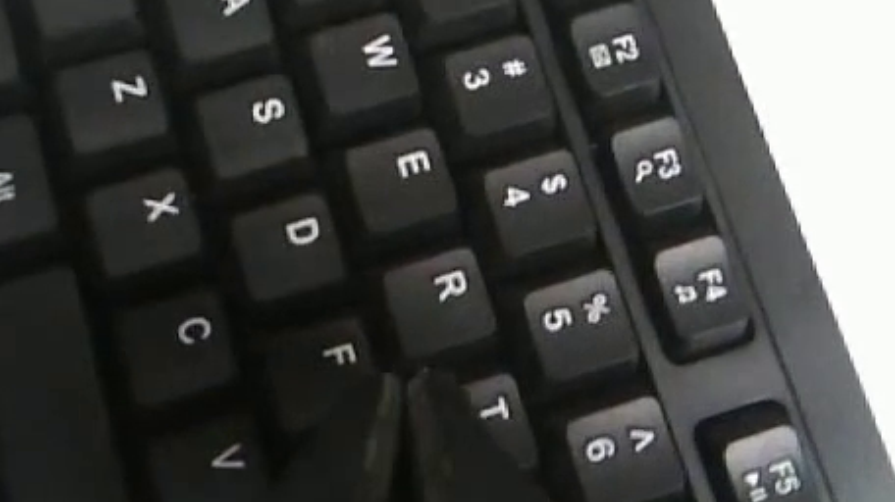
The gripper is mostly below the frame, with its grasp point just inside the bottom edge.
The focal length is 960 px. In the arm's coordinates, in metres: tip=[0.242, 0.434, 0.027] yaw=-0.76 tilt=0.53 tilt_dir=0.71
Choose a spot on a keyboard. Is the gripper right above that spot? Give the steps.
Keyboard: pixel (220, 104)
Going straight down, the gripper lands at: (391, 481)
Error right in the image ≈ -0.026 m
Error up in the image ≈ 0.055 m
Image right, in the arm's axes = (cos(yaw), sin(yaw)) = (cos(-0.76), sin(-0.76)) = (0.725, -0.689)
Image up, in the arm's axes = (-sin(yaw), cos(yaw)) = (0.689, 0.725)
Move = error right × image right + error up × image up = -0.026 × (0.725, -0.689) + 0.055 × (0.689, 0.725) = (0.019, 0.058) m
Goal = tip + move = (0.242, 0.434) + (0.019, 0.058) = (0.261, 0.492) m
Length of the move = √(0.019² + 0.058²) = 0.061 m
Lined up (within 0.02 m)? 0.061 ≥ 0.02, so no
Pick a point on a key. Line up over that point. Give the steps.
Key: pixel (50, 434)
Going straight down, the gripper lands at: (391, 481)
Error right in the image ≈ -0.049 m
Error up in the image ≈ 0.006 m
Image right, in the arm's axes = (cos(yaw), sin(yaw)) = (cos(-0.76), sin(-0.76)) = (0.725, -0.689)
Image up, in the arm's axes = (-sin(yaw), cos(yaw)) = (0.689, 0.725)
Move = error right × image right + error up × image up = -0.049 × (0.725, -0.689) + 0.006 × (0.689, 0.725) = (-0.031, 0.038) m
Goal = tip + move = (0.242, 0.434) + (-0.031, 0.038) = (0.211, 0.472) m
Length of the move = √((-0.031)² + 0.038²) = 0.049 m
Lined up to begin with (within 0.02 m)? 0.049 ≥ 0.02, so no
